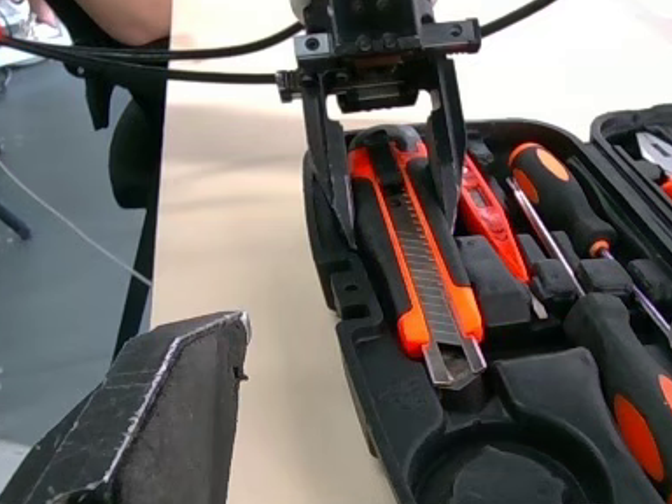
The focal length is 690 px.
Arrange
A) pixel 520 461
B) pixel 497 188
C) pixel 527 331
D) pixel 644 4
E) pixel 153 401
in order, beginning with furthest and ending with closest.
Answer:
1. pixel 644 4
2. pixel 497 188
3. pixel 527 331
4. pixel 520 461
5. pixel 153 401

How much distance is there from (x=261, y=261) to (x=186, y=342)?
22.9cm

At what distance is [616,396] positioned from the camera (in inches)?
8.31

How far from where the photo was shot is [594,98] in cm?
45.5

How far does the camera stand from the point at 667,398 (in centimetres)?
20.2

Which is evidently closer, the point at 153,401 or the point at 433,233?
the point at 153,401

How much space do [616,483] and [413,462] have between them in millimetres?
58

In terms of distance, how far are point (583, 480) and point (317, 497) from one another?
81mm

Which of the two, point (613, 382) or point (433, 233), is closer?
point (613, 382)

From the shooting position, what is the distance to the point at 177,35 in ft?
1.749

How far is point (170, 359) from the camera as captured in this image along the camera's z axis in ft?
0.244

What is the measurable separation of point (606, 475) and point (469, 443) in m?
0.042

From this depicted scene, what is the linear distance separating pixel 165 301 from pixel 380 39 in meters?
0.132

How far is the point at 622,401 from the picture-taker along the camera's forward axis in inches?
8.23

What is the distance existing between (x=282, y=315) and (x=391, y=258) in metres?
0.052

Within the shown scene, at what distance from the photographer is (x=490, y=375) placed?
225mm

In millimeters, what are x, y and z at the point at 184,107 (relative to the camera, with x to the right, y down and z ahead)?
(-88, -85, 437)

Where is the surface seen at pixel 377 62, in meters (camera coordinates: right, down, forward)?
(0.017, -0.072, 0.271)

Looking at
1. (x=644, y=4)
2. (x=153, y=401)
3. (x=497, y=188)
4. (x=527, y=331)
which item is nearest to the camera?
(x=153, y=401)

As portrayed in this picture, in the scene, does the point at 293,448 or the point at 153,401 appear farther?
the point at 293,448

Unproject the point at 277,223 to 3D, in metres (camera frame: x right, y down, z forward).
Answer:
(-0.026, -0.013, 0.334)

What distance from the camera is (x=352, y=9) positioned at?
26.3 centimetres

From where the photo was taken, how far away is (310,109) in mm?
278
